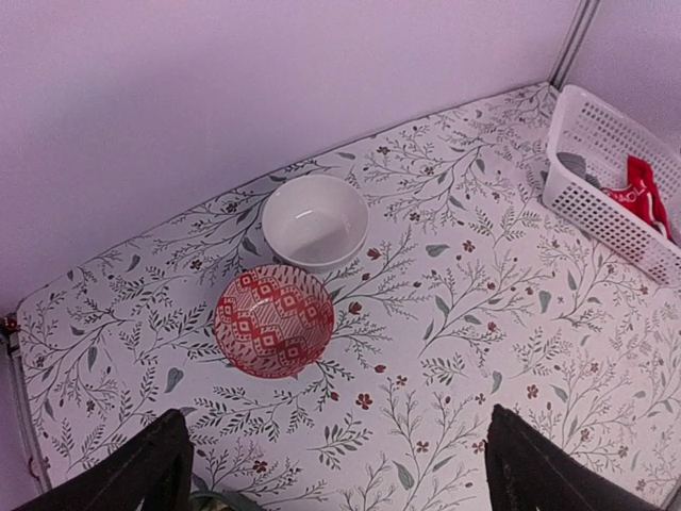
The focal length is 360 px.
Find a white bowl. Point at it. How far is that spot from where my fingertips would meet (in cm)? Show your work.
Where the fingertips would meet: at (338, 434), depth ≈ 9.4 cm
White bowl: at (315, 217), depth ≈ 43.3 cm
Forward = object depth − fingertip depth = 43.3 − 9.4 = 33.9 cm
Right of the fingertips ≈ -2.7 cm
Down from the fingertips ≈ -9.1 cm
Total distance = √(forward² + right² + down²) = √(33.9² + (-2.7)² + (-9.1)²) = 35.2 cm
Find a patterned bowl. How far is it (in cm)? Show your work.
Pixel: (275, 309)
Edges: (215, 321), (333, 321)
Size in the image = 333 − 215 = 118 px
Physical size ≈ 11.7 cm
Depth = focal length × physical size ÷ size in the image = 360 × 11.7 ÷ 118 = 35.7 cm
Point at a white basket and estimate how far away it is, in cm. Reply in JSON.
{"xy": [590, 130], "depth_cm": 52.2}
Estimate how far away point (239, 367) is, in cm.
31.6
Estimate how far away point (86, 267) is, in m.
0.420
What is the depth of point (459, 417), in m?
0.346
